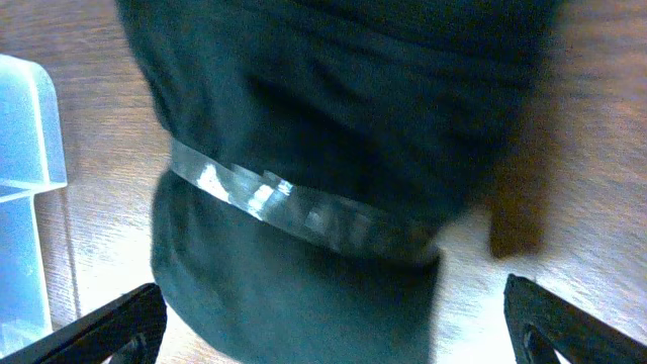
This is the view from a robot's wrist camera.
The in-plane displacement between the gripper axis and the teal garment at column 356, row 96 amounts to 1.2 cm right and 5.0 cm up.
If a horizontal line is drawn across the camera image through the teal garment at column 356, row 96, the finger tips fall below it.
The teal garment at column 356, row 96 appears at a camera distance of 11.5 cm.
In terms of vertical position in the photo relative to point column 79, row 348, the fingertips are further up.
